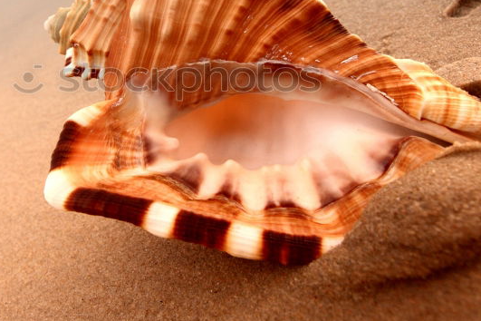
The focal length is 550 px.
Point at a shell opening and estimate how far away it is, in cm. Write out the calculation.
Location: (274, 141)
Edges: (146, 141), (447, 141)
Size in pixels = 447 − 146 = 301 px
Actual size ≈ 8.6 cm
Depth = focal length × actual size ÷ size in pixels = 550 × 8.6 ÷ 301 = 15.7 cm
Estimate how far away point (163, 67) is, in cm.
17.2
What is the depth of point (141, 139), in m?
0.164
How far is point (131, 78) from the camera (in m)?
0.173
